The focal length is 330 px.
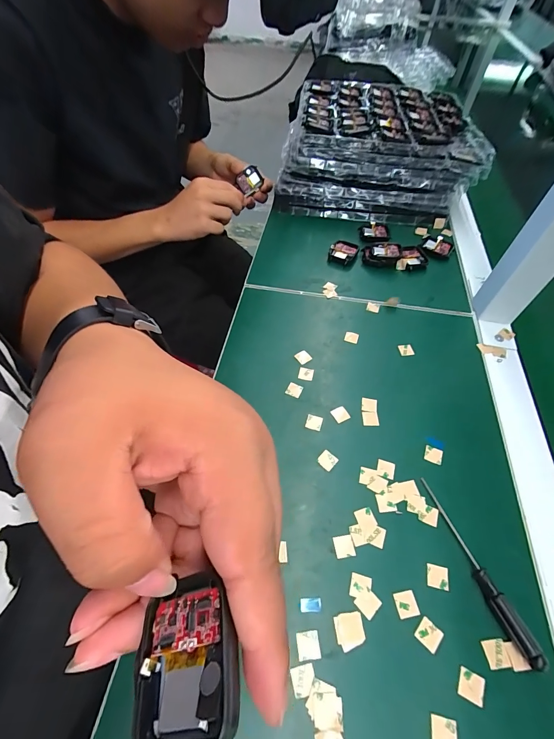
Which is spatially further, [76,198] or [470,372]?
[76,198]

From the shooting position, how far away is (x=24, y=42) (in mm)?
358

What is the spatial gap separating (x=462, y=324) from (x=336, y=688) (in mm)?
384

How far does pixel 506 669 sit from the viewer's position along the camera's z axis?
22.2 cm

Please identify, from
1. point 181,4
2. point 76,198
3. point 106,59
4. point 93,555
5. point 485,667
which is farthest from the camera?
point 76,198

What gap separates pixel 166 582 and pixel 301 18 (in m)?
0.50

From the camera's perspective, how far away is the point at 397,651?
0.23 metres

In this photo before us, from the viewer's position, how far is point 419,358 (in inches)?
14.99

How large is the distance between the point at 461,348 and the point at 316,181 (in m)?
0.34

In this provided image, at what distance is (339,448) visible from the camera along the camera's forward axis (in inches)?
12.26

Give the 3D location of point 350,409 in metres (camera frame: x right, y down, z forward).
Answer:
(0.076, 0.042, 0.336)

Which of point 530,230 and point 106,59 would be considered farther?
point 106,59

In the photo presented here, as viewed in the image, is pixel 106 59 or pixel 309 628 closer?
pixel 309 628

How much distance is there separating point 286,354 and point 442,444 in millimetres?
185

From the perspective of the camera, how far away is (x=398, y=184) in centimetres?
49.4

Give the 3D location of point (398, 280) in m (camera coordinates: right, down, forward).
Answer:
(0.170, -0.125, 0.454)

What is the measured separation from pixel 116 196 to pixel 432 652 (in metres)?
0.74

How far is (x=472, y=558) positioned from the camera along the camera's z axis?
0.26m

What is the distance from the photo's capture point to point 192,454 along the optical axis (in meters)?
0.10

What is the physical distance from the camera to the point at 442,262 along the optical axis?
47.2 centimetres

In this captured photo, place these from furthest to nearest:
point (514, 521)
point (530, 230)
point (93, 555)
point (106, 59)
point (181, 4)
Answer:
point (106, 59), point (181, 4), point (530, 230), point (514, 521), point (93, 555)

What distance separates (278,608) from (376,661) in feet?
0.62

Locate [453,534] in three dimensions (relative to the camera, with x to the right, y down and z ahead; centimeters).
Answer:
(14.6, 13.7, 26.9)
